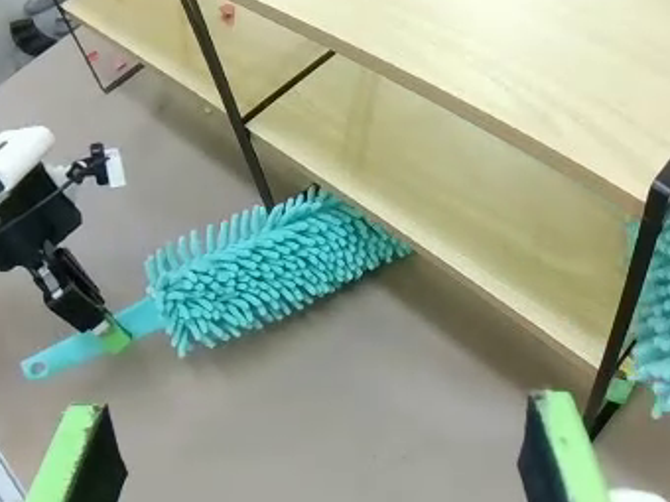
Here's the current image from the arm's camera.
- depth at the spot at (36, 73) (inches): 42
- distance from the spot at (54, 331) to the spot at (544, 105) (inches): 24
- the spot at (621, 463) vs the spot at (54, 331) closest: spot at (621, 463)
